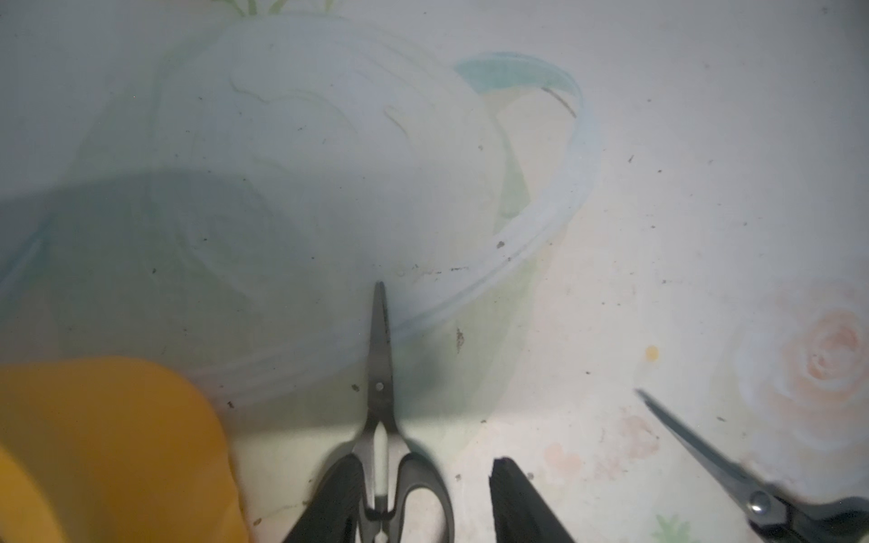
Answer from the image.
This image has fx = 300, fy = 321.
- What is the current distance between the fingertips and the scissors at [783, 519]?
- about 0.171 metres
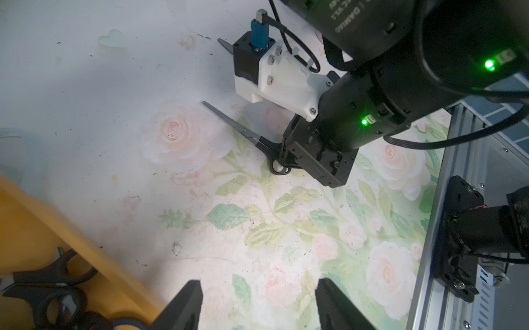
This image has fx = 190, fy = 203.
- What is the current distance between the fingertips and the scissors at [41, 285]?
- about 0.205 metres
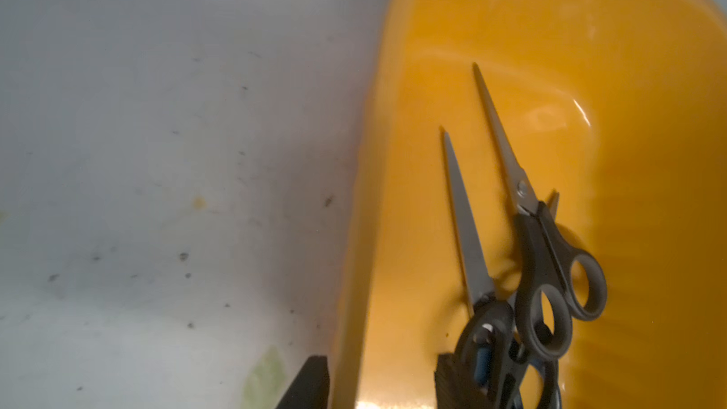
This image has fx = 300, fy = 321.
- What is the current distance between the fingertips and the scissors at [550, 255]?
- about 0.102 metres
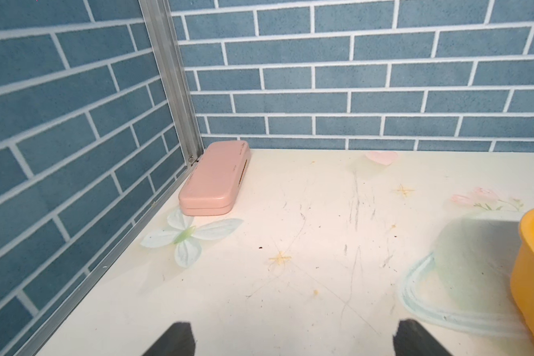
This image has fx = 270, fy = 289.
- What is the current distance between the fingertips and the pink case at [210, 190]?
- about 0.277 metres
